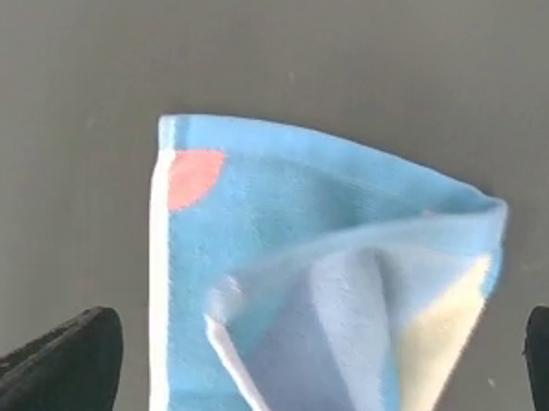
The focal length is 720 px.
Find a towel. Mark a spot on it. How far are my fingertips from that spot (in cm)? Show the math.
Where the fingertips would meet: at (322, 323), depth: about 14.9 cm
Towel: at (323, 275), depth: about 23.7 cm
Forward = object depth - fingertip depth = 23.7 - 14.9 = 8.8 cm
Right of the fingertips: about -0.2 cm
Down from the fingertips: about -0.4 cm
Straight-line distance = sqrt(forward^2 + right^2 + down^2) = sqrt(8.8^2 + (-0.2)^2 + (-0.4)^2) = 8.8 cm
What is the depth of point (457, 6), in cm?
26.7
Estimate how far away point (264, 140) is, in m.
0.270
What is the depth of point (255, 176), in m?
0.270
